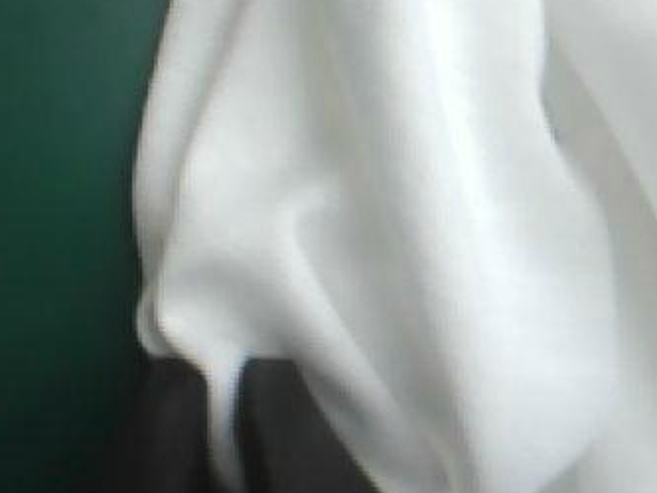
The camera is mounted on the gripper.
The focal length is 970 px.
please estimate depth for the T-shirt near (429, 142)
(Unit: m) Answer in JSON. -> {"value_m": 0.108}
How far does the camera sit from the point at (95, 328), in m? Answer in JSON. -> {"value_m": 0.115}
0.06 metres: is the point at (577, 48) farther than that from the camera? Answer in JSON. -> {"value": true}
